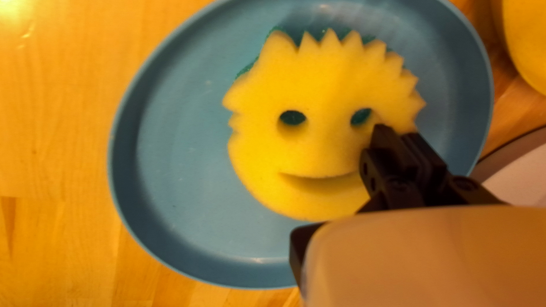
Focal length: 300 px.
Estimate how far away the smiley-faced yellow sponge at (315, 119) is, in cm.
14.6
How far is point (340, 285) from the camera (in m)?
0.064
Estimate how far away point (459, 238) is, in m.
0.071
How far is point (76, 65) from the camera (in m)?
0.154
